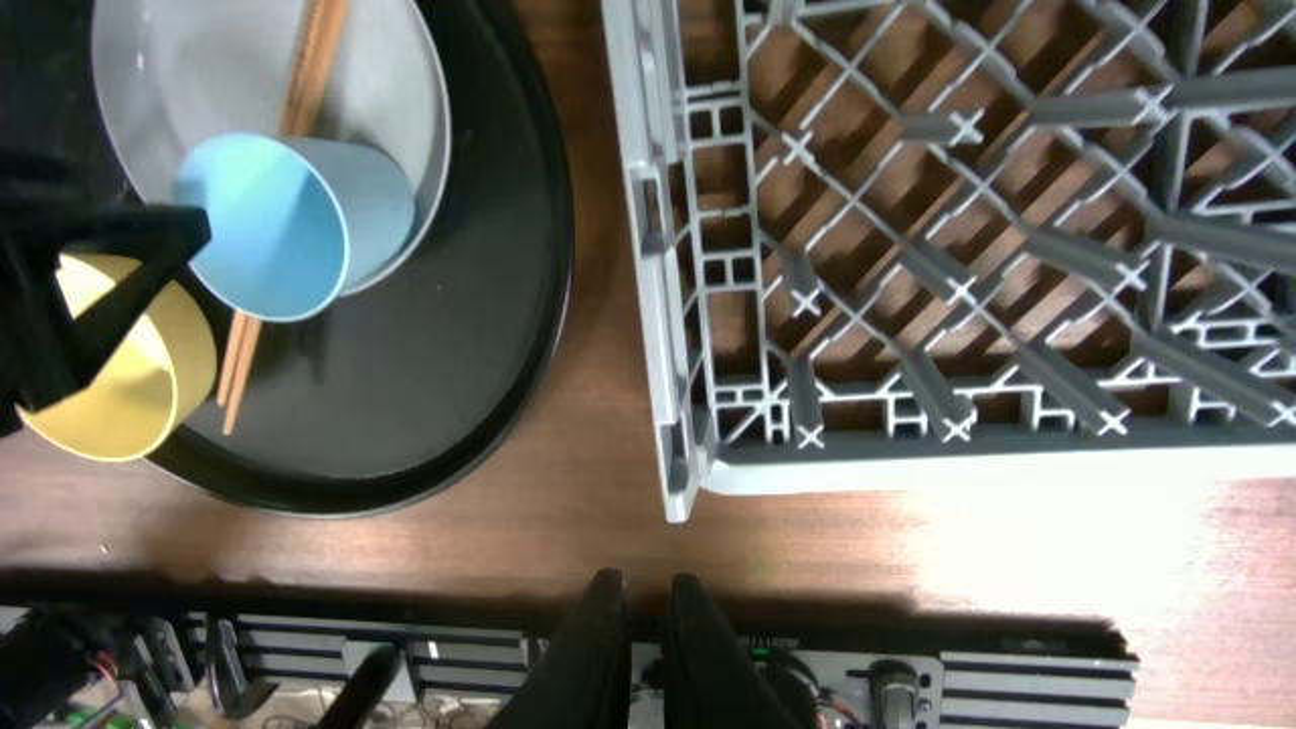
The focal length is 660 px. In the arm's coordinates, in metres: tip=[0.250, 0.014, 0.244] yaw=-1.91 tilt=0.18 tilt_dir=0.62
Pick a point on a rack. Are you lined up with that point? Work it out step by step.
Rack: pixel (973, 244)
Spot straight below the gripper: (717, 280)
Gap right in the picture ≈ 0.117 m
Gap up in the picture ≈ 0.021 m
Picture right, in the arm's axes = (cos(yaw), sin(yaw)) = (cos(-1.91), sin(-1.91)) = (-0.333, -0.943)
Picture up, in the arm's axes = (-sin(yaw), cos(yaw)) = (0.943, -0.333)
Move = gap right × picture right + gap up × picture up = 0.117 × (-0.333, -0.943) + 0.021 × (0.943, -0.333) = (-0.019, -0.117) m
New position = tip + move = (0.250, 0.014) + (-0.019, -0.117) = (0.231, -0.103) m
Distance to move = √((-0.019)² + (-0.117)²) = 0.119 m
Lined up (within 0.02 m)? 0.119 ≥ 0.02, so no
